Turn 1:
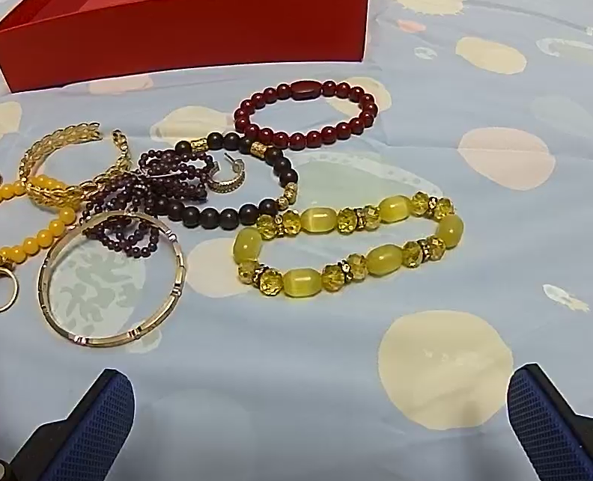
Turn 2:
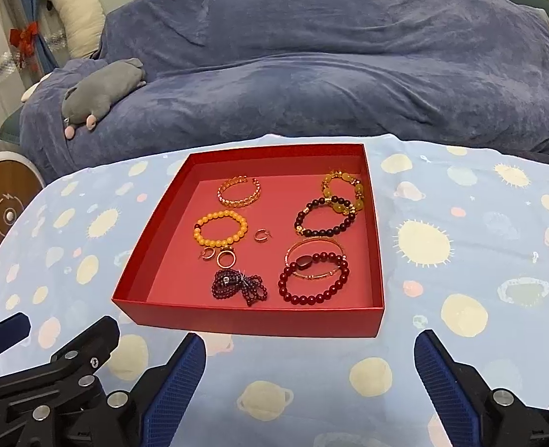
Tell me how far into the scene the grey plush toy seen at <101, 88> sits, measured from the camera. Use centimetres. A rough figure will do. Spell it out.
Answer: ninety-eight centimetres
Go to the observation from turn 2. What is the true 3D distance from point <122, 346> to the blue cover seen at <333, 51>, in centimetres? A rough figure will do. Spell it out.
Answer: one hundred nineteen centimetres
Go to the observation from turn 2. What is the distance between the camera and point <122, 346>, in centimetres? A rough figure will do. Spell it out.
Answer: twenty-six centimetres
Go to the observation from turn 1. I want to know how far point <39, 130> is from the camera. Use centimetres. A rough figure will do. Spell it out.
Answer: twenty-four centimetres
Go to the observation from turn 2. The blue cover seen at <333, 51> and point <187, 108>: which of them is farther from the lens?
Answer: the blue cover seen at <333, 51>
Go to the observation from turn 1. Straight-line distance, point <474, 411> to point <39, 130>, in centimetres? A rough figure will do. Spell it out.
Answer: twenty-six centimetres
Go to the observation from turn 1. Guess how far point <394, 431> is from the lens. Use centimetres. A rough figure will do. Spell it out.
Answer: thirteen centimetres
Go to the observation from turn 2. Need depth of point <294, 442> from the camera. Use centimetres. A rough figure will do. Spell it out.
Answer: eighteen centimetres
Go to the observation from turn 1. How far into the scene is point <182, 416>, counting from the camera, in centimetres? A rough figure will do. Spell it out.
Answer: fourteen centimetres
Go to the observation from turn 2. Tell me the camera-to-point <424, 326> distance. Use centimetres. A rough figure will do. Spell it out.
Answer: twenty-three centimetres
